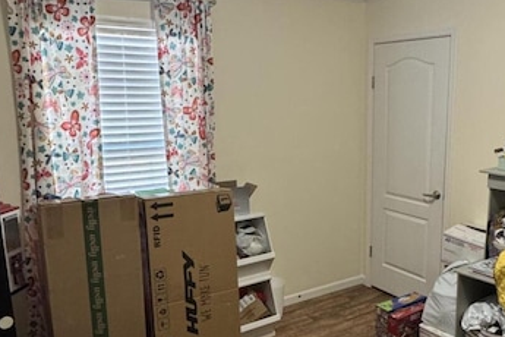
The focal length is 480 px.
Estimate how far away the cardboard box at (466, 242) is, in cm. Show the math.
Opposite edges: (442, 244), (485, 244)
Real size ≈ 28.4 cm
Size in the image = 485 - 442 = 43 px
Depth = focal length · real size / size in the image = 480 · 28.4 / 43 = 317.0 cm
